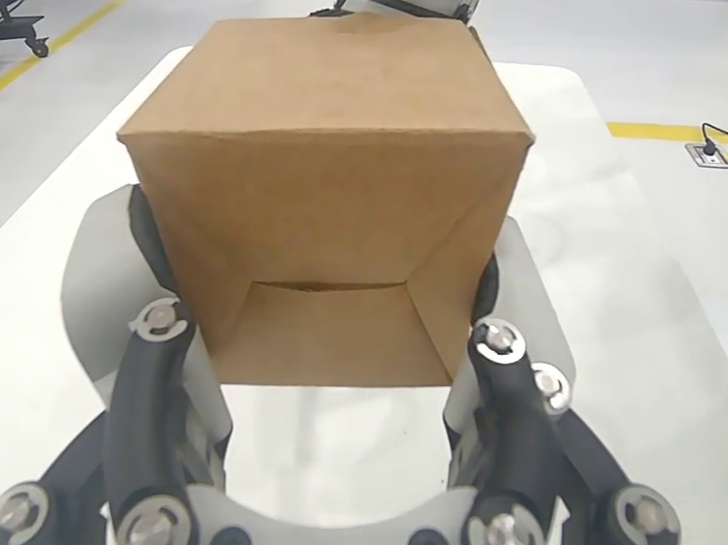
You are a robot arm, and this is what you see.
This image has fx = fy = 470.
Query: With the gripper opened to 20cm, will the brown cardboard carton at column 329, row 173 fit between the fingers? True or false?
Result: True
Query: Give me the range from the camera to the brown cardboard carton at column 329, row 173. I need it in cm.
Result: Depth: 9.3cm.
